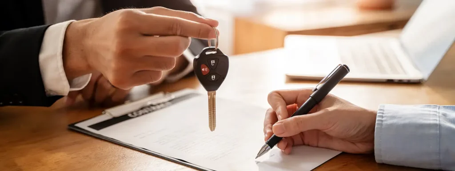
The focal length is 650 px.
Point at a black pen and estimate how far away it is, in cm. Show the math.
Position in the image: (311, 100)
Opposite edges: (257, 158), (345, 65)
Apparent span = sqrt((345 - 257)^2 + (158 - 65)^2) = 128 px
Real span ≈ 12.4 cm
Depth = focal length * real span / apparent span = 650 * 12.4 / 128 = 63.0 cm
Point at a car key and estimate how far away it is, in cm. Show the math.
Position in the image: (211, 75)
Opposite edges: (212, 130), (215, 29)
Apparent span = sqrt((215 - 212)^2 + (130 - 29)^2) = 101 px
Real span ≈ 9.6 cm
Depth = focal length * real span / apparent span = 650 * 9.6 / 101 = 61.8 cm
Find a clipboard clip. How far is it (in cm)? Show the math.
Position in the image: (138, 105)
Opposite edges: (102, 113), (174, 95)
Apparent span = sqrt((174 - 102)^2 + (113 - 95)^2) = 74 px
Real span ≈ 8.5 cm
Depth = focal length * real span / apparent span = 650 * 8.5 / 74 = 74.7 cm
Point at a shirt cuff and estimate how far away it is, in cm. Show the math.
Position in the image: (57, 63)
Opposite edges: (50, 25), (63, 95)
Apparent span = sqrt((63 - 50)^2 + (95 - 25)^2) = 71 px
Real span ≈ 7.6 cm
Depth = focal length * real span / apparent span = 650 * 7.6 / 71 = 69.6 cm
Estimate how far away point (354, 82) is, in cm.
87.1
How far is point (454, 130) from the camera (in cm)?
58.7
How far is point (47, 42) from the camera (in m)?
0.700
